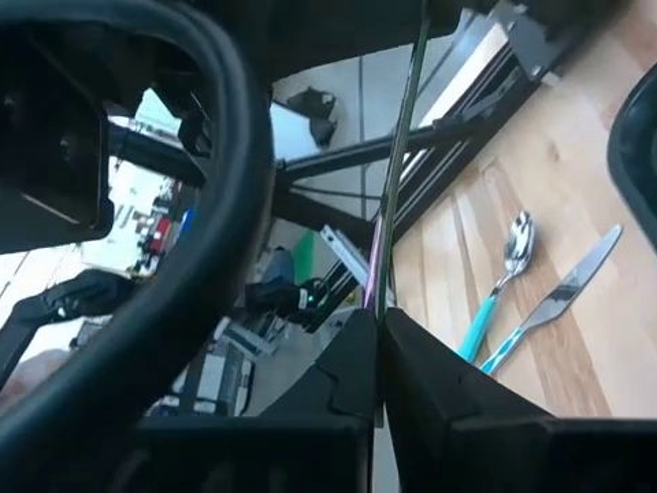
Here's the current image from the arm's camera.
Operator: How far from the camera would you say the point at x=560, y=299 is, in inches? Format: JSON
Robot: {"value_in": 13.8}
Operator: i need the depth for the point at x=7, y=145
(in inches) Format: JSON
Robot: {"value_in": 3.9}
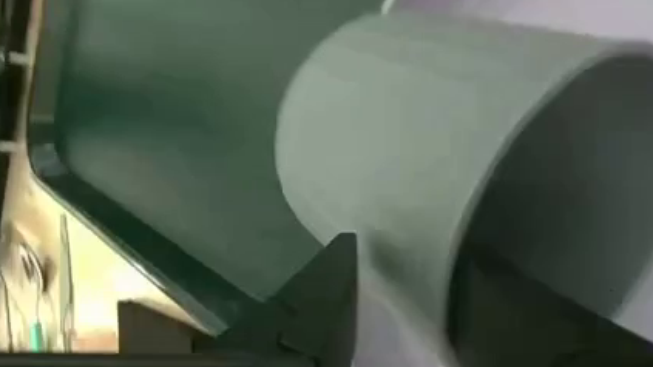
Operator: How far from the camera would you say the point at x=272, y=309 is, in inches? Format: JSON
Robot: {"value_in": 2.8}
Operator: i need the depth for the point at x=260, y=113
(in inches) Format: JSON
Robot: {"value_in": 11.7}
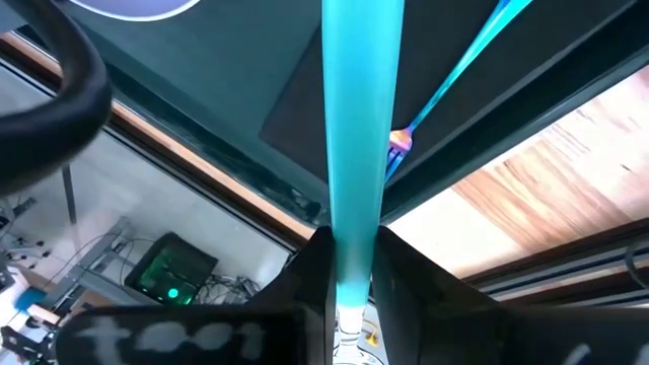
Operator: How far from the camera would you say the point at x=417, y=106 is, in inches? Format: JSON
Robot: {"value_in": 9.2}
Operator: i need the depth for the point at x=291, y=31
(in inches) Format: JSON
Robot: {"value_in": 9.0}
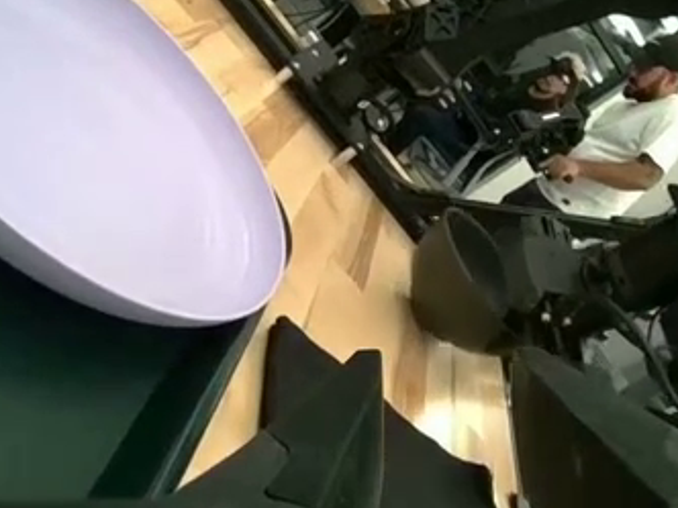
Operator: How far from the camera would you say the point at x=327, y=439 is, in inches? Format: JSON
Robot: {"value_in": 2.8}
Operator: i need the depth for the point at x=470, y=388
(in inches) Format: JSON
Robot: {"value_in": 25.9}
